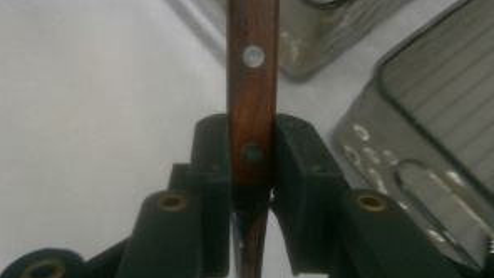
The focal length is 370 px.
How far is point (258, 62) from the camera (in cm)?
8.3
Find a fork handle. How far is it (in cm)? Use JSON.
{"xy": [253, 19], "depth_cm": 8.3}
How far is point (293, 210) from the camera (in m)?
0.07
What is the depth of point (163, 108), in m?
0.21
